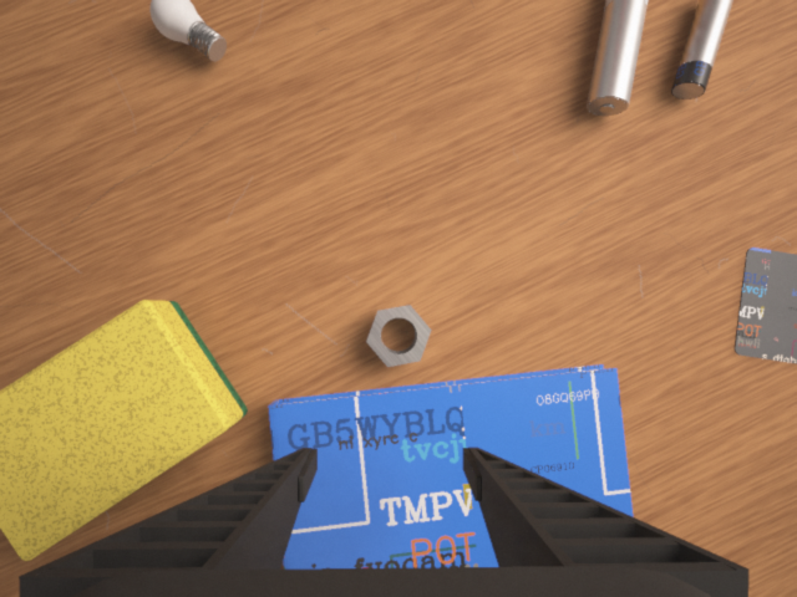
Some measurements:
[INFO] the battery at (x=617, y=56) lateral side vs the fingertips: right
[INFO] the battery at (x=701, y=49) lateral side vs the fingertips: right
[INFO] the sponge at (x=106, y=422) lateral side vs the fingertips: left
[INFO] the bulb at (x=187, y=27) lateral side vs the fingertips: left
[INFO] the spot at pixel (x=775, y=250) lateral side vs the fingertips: right
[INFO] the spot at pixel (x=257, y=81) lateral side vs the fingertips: left
